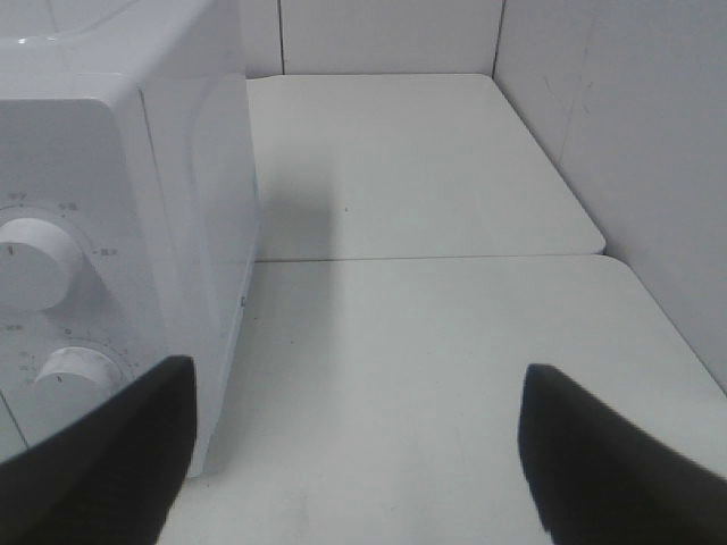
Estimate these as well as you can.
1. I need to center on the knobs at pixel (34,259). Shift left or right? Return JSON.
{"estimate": "left"}
